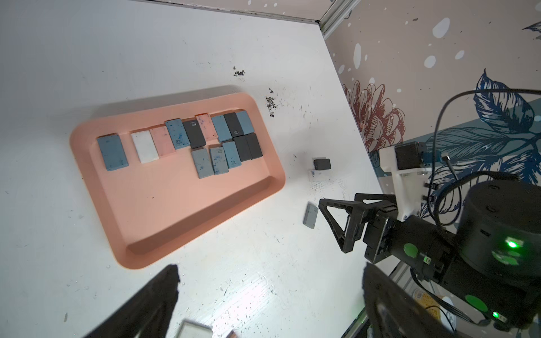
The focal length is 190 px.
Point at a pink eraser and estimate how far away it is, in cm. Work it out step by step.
Location: (160, 134)
Opposite edges: (157, 127), (167, 154)
Size in pixels = sqrt((167 - 157)^2 + (154 - 127)^2) = 29 px
Physical size: about 4.4 cm
Depth = focal length * physical size / size in pixels = 190 * 4.4 / 29 = 28.8 cm
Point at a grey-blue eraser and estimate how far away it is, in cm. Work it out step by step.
Location: (110, 143)
Opposite edges: (107, 135), (118, 168)
Size in pixels = sqrt((118 - 107)^2 + (168 - 135)^2) = 35 px
Physical size: about 4.6 cm
Depth = focal length * physical size / size in pixels = 190 * 4.6 / 35 = 25.0 cm
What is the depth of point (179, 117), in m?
0.323
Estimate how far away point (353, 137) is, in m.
0.557
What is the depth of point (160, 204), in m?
0.288
